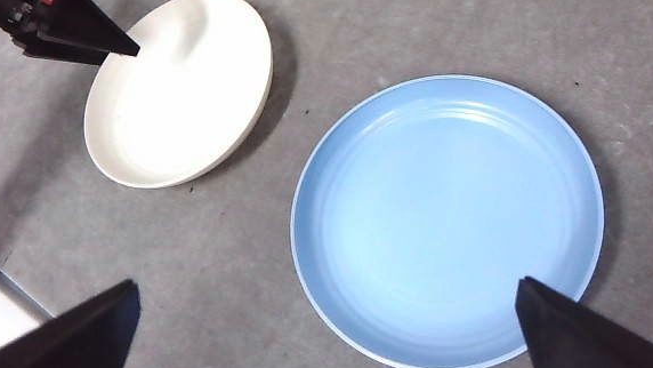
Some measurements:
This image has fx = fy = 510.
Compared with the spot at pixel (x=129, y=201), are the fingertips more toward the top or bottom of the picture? The fingertips are closer to the bottom edge than the spot at pixel (x=129, y=201).
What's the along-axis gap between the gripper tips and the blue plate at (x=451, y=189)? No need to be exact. About 0.22m.
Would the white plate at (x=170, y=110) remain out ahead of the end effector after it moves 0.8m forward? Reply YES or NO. NO.
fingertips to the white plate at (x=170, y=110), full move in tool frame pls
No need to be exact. It's 0.15m to the left, 0.05m down and 0.37m forward.
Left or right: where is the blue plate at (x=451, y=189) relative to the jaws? I'd say right.
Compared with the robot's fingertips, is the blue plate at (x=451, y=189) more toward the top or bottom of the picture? The blue plate at (x=451, y=189) is closer to the top edge than the robot's fingertips.
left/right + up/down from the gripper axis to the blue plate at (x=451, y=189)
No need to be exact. The in-plane displacement from the gripper axis to the blue plate at (x=451, y=189) amounts to 0.09m to the right and 0.07m down.
